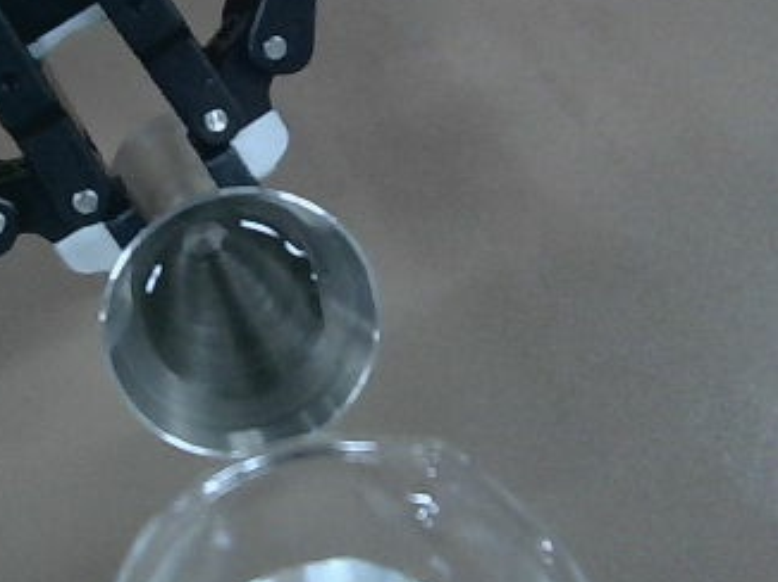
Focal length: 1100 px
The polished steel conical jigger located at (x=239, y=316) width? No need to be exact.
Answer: 5 cm
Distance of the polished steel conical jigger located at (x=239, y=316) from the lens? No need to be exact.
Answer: 20 cm
